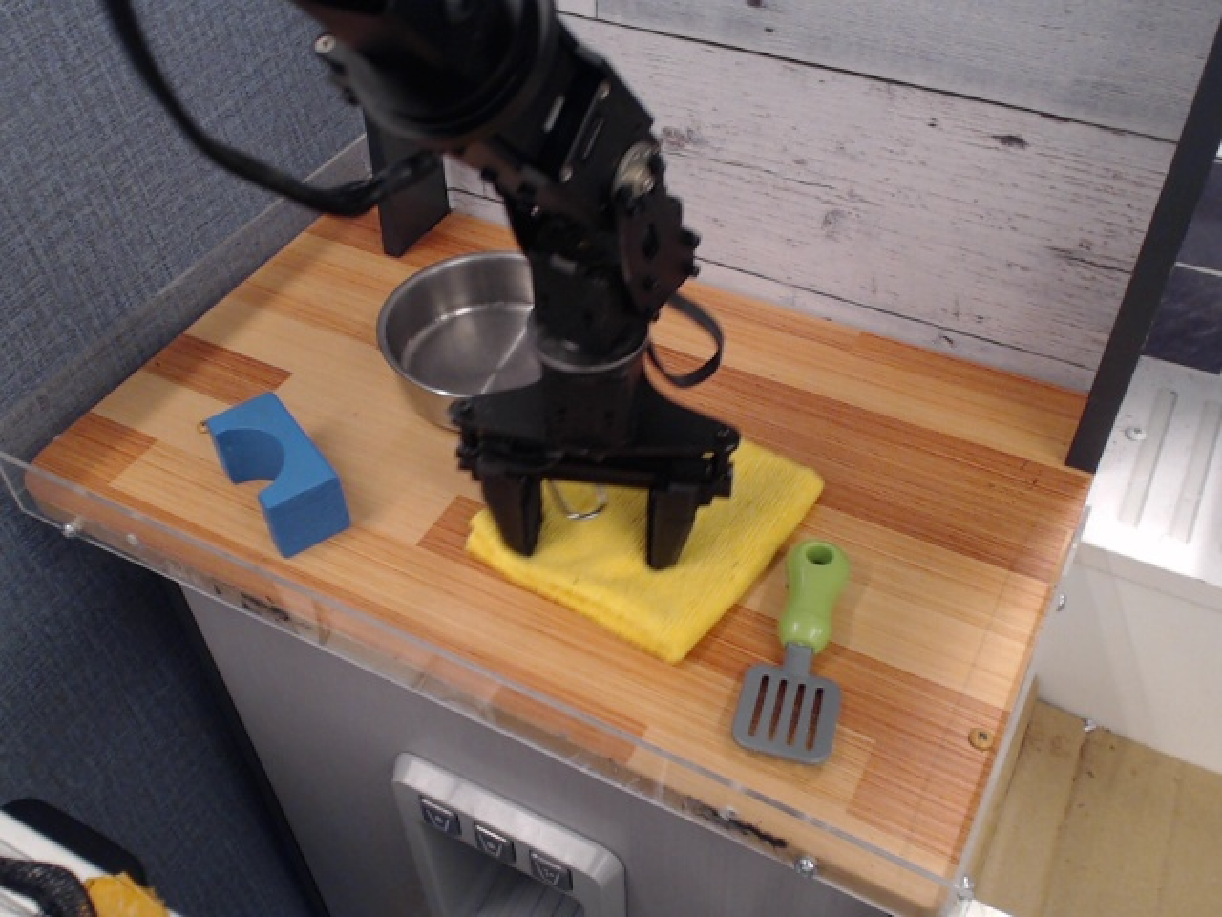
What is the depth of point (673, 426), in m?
0.409
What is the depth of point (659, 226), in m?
0.343
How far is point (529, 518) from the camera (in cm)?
45.1
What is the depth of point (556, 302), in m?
0.362
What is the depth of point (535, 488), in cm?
45.6
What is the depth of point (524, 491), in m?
0.433
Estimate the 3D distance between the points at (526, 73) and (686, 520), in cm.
20.7
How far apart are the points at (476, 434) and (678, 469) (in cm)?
7.5
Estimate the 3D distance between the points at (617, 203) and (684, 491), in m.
0.125
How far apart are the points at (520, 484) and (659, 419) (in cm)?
5.7
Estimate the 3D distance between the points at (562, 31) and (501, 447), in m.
0.174
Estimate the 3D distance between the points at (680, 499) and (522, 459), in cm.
6.0
